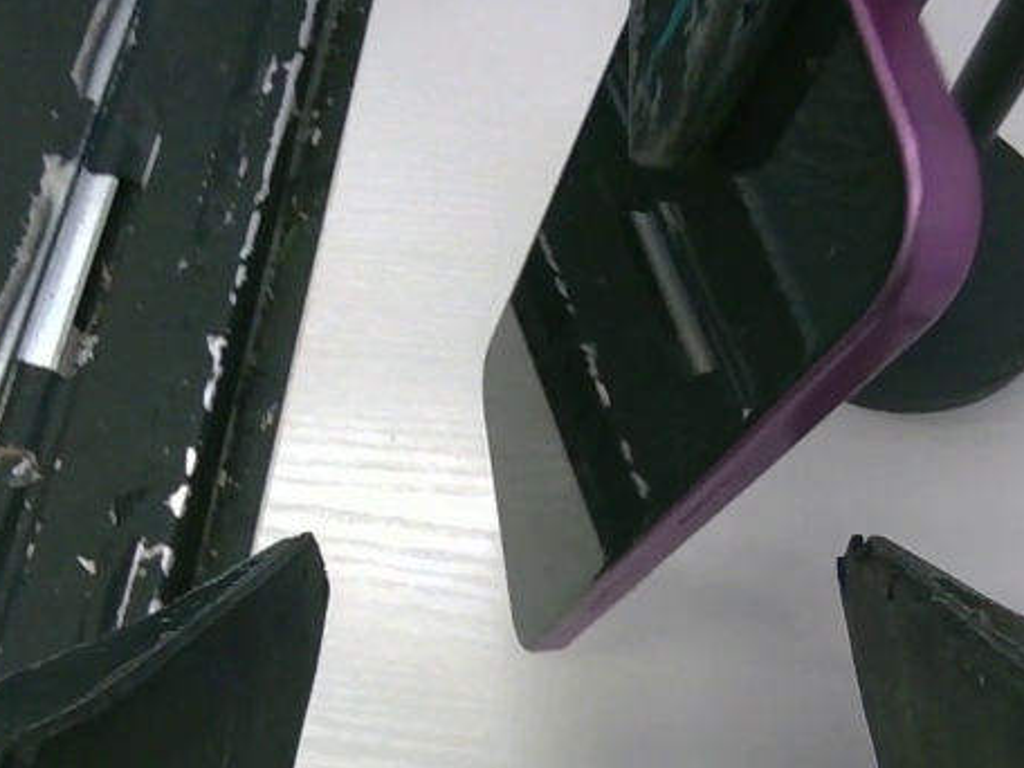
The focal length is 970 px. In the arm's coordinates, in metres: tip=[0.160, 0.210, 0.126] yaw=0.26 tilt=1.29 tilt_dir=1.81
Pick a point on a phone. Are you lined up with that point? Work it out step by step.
Phone: pixel (733, 281)
Where the gripper would land if it went straight down: (578, 573)
Offset right in the picture ≈ 0.014 m
Offset up in the picture ≈ 0.018 m
Picture right, in the arm's axes = (cos(yaw), sin(yaw)) = (cos(0.26), sin(0.26)) = (0.966, 0.257)
Picture up, in the arm's axes = (-sin(yaw), cos(yaw)) = (-0.257, 0.966)
Move = offset right × picture right + offset up × picture up = 0.014 × (0.966, 0.257) + 0.018 × (-0.257, 0.966) = (0.009, 0.021) m
New position = tip + move = (0.160, 0.210) + (0.009, 0.021) = (0.169, 0.231) m
Distance to move = √(0.009² + 0.021²) = 0.023 m
Lined up (within 0.02 m)? 0.023 ≥ 0.02, so no
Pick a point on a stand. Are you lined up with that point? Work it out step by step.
Stand: pixel (998, 326)
Where the gripper would land if it went straight down: (578, 573)
Offset right in the picture ≈ 0.132 m
Offset up in the picture ≈ 0.106 m
Picture right, in the arm's axes = (cos(yaw), sin(yaw)) = (cos(0.26), sin(0.26)) = (0.966, 0.257)
Picture up, in the arm's axes = (-sin(yaw), cos(yaw)) = (-0.257, 0.966)
Move = offset right × picture right + offset up × picture up = 0.132 × (0.966, 0.257) + 0.106 × (-0.257, 0.966) = (0.100, 0.136) m
New position = tip + move = (0.160, 0.210) + (0.100, 0.136) = (0.260, 0.346) m
Distance to move = √(0.100² + 0.136²) = 0.169 m
Lined up (within 0.02 m)? 0.169 ≥ 0.02, so no
